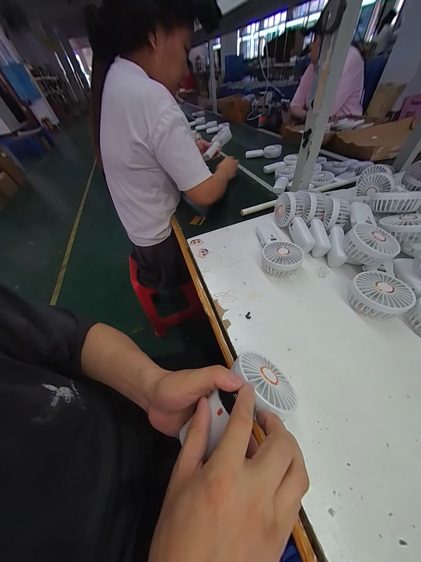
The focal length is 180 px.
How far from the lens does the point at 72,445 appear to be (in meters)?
0.239

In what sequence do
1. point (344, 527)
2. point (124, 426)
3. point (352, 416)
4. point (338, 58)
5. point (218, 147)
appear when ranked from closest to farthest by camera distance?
1. point (344, 527)
2. point (352, 416)
3. point (124, 426)
4. point (338, 58)
5. point (218, 147)

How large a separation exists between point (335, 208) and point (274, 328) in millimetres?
320

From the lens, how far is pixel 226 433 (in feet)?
0.479

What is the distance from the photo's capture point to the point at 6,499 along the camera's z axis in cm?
16.4

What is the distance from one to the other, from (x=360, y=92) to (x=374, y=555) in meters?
2.361

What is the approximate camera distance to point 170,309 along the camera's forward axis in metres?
1.324

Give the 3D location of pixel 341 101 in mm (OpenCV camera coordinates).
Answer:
(992, -1354, 1341)

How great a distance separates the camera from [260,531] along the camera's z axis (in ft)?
0.386

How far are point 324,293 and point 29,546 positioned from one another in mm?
510

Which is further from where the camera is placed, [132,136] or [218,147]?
[218,147]

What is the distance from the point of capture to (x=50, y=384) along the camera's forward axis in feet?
0.785

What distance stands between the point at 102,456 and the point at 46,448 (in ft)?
0.320

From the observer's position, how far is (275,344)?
31.1 cm

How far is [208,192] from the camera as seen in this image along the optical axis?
1.895ft

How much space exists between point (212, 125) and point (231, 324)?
1963 millimetres

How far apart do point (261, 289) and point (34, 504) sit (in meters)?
0.417

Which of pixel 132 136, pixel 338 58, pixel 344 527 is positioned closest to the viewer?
pixel 344 527

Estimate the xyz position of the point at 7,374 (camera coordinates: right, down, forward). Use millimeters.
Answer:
(-219, 101, 191)

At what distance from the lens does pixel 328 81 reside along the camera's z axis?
37.5 centimetres

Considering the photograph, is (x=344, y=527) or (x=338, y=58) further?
(x=338, y=58)

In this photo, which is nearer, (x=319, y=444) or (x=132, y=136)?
(x=319, y=444)

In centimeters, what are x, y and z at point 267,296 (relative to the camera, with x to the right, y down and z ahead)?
(12.1, 3.3, 37.6)
